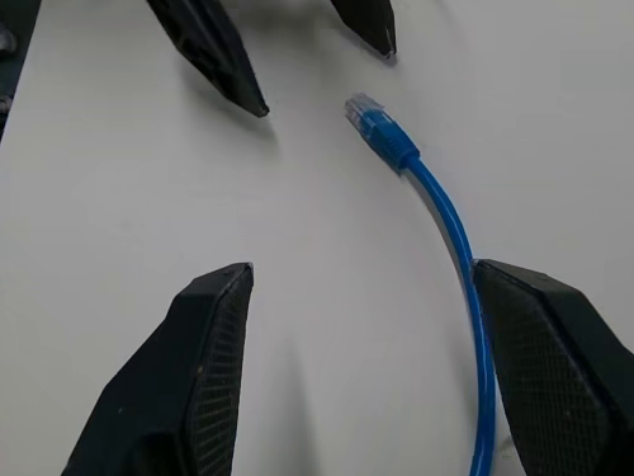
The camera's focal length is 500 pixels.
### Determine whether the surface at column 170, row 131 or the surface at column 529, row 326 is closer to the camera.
surface at column 529, row 326

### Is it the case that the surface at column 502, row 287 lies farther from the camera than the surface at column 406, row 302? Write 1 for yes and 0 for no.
0

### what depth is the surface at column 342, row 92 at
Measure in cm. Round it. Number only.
22

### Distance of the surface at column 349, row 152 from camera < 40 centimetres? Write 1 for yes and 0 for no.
1

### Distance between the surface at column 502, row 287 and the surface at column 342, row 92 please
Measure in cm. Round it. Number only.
15

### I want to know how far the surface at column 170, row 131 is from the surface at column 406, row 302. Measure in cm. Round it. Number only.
12

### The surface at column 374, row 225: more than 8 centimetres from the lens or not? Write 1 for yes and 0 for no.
1

